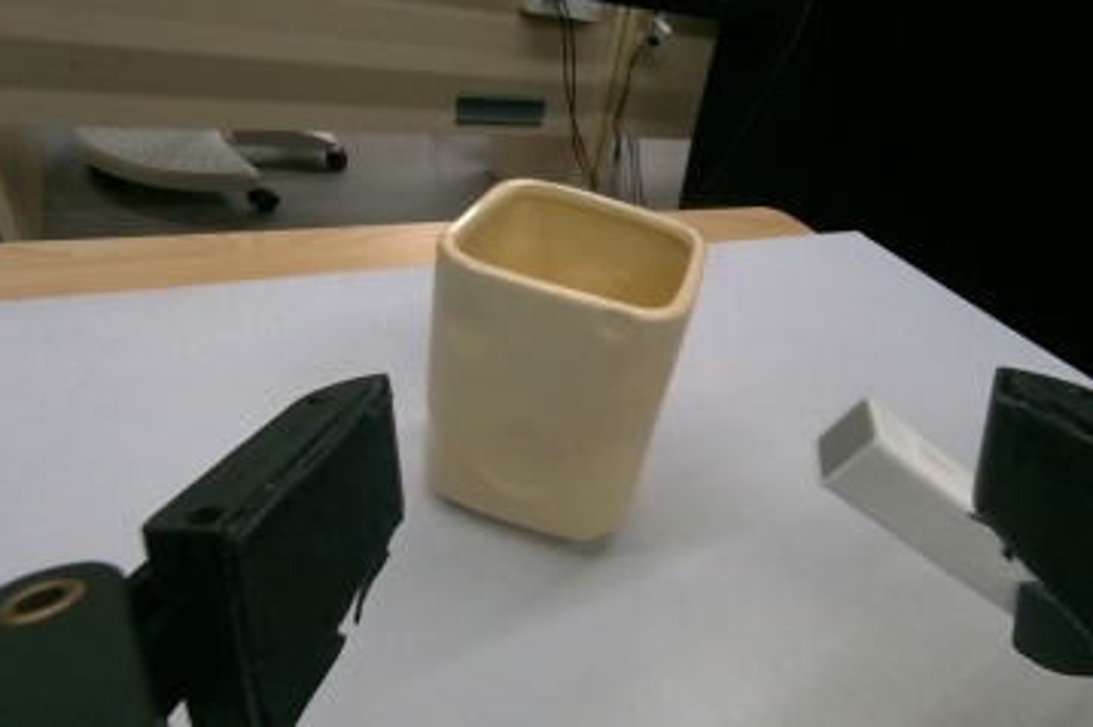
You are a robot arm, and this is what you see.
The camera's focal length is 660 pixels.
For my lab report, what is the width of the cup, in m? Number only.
0.077
